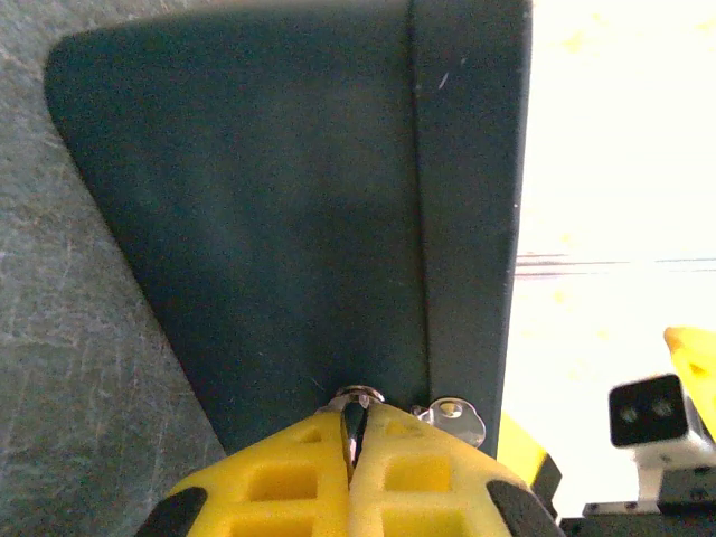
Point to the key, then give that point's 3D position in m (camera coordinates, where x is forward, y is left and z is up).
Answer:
(357,413), at (0.088, -0.001, -0.029)

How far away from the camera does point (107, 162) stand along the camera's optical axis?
75mm

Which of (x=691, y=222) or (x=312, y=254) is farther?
(x=691, y=222)

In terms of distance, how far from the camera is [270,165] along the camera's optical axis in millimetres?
73

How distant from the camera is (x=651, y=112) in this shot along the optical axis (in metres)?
0.53

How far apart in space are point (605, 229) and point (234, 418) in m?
0.76

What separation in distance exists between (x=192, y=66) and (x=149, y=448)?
7.7cm

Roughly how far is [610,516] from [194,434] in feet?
0.67

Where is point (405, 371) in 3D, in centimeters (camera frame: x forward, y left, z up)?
(9.7, -1.2, -2.3)

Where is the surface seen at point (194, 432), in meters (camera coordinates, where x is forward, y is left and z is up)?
(0.111, 0.040, -0.041)

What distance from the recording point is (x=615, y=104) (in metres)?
0.52

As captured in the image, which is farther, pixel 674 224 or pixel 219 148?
pixel 674 224

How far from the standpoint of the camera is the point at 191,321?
0.311ft

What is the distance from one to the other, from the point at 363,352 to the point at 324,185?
3.9 cm

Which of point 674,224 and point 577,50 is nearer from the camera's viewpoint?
point 577,50

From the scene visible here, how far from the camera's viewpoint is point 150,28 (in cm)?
6.6

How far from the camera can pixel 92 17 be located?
0.08 metres

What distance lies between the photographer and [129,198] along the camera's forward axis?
0.08 m
